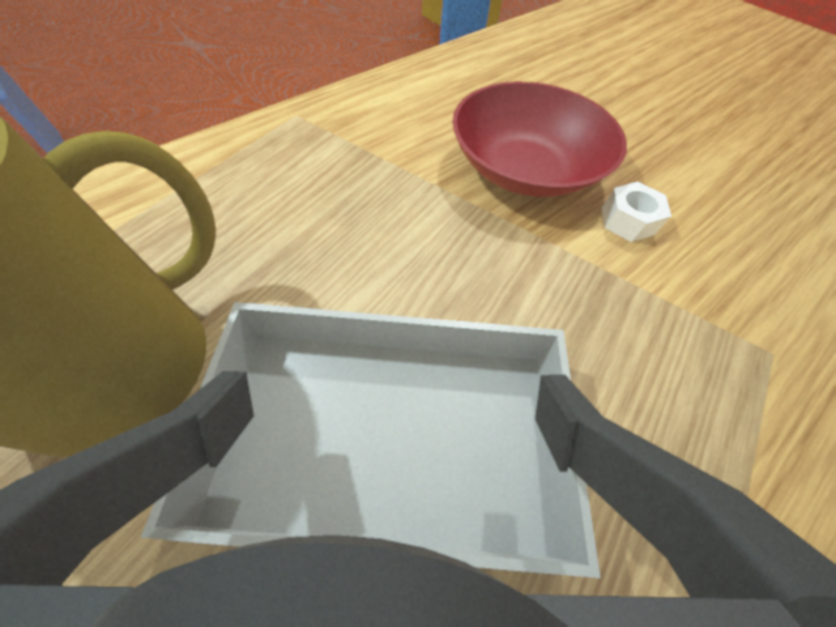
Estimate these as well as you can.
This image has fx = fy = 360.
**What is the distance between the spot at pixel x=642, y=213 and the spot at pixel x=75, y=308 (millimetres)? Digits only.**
271

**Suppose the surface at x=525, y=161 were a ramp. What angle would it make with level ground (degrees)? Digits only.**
0

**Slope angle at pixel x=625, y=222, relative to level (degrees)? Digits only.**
90

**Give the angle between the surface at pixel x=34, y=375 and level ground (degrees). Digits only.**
90

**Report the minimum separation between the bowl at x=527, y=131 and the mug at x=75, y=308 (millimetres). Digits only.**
146

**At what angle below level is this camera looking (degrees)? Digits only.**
60

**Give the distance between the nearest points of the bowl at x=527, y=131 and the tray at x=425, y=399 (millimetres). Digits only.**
95

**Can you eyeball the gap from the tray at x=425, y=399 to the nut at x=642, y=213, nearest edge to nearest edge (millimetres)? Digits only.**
110

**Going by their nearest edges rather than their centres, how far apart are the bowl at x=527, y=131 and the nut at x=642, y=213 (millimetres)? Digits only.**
10

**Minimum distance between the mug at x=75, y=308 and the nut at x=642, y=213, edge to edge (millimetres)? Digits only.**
225

